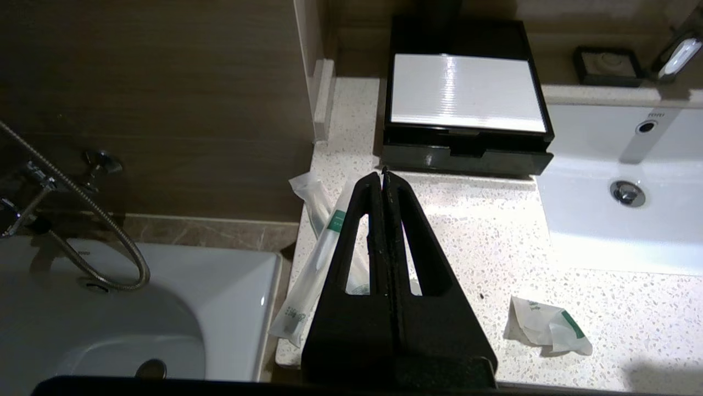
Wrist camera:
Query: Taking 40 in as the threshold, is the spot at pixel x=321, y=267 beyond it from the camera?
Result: No
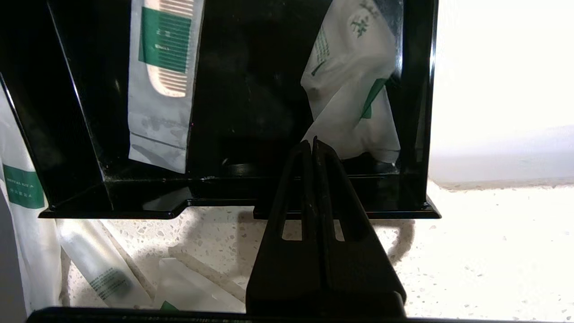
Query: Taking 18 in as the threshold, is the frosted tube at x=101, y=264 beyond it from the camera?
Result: No
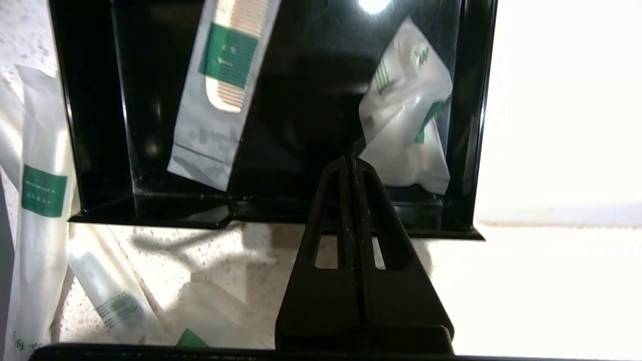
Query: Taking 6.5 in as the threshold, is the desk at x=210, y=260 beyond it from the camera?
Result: Yes
